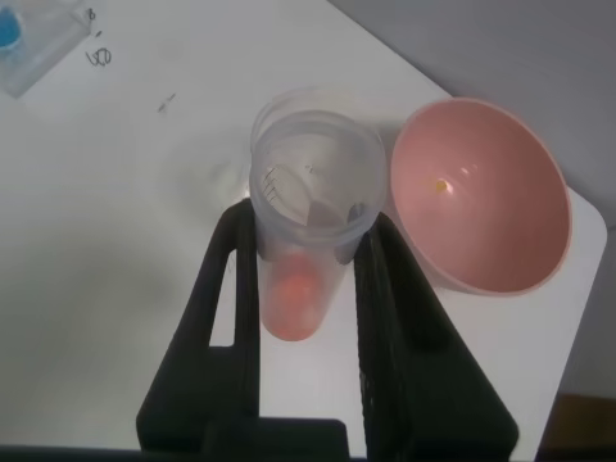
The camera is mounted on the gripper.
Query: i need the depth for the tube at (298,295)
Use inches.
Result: I'd estimate 5.1 in.
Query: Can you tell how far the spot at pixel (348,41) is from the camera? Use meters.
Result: Depth: 0.400 m.
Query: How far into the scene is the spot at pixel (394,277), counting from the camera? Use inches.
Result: It's roughly 3.8 in from the lens.
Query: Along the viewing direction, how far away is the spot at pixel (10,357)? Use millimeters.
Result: 243 mm, roughly.
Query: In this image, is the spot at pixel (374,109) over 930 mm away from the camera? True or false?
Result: False
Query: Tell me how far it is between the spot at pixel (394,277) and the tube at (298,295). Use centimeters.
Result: My estimate is 4.0 cm.
